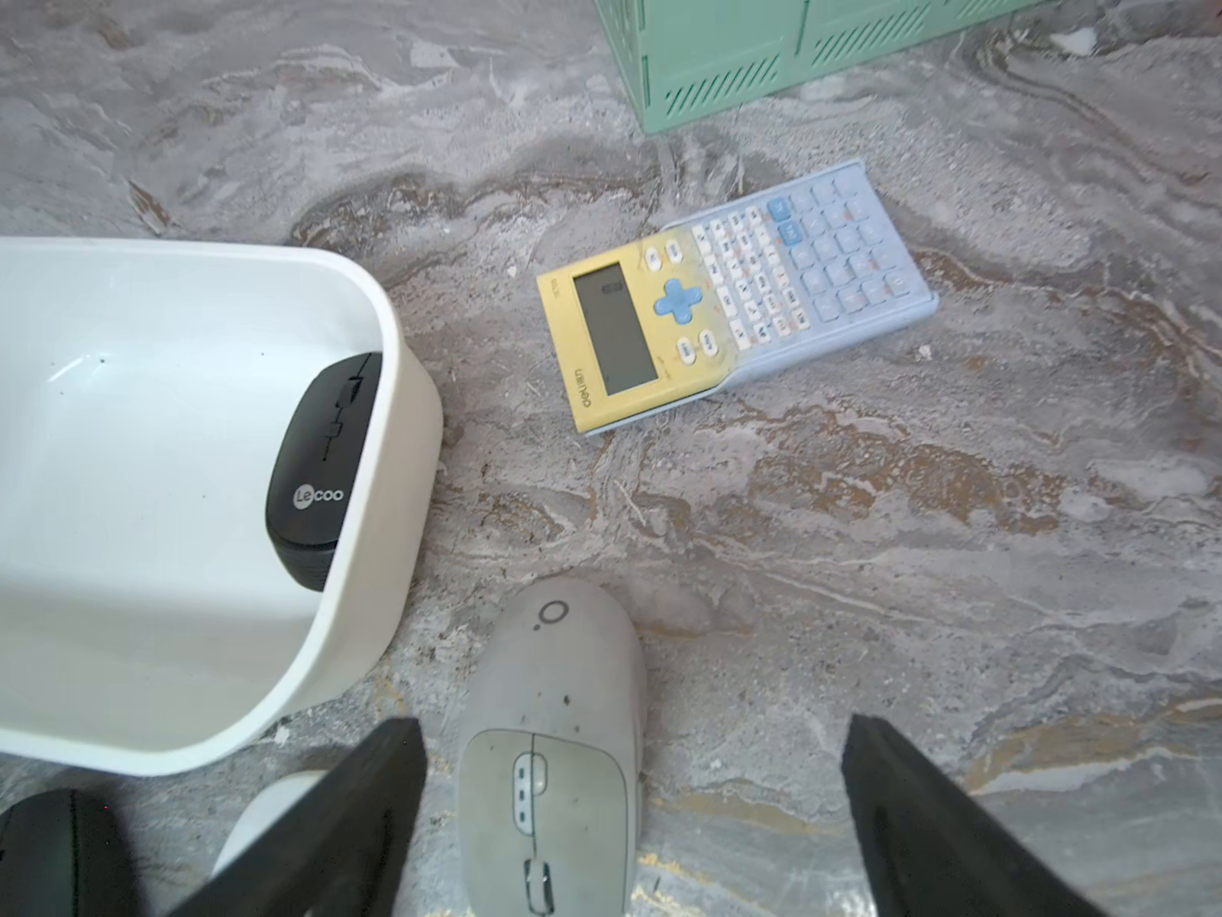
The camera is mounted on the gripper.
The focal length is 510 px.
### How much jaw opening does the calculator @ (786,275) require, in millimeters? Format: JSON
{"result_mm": 83}

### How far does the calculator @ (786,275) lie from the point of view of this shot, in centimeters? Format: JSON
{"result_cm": 23.0}

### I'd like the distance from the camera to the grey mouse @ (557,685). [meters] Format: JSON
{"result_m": 0.172}

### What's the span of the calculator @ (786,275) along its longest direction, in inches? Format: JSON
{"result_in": 6.4}

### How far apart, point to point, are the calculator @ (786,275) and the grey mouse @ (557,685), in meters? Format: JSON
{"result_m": 0.184}

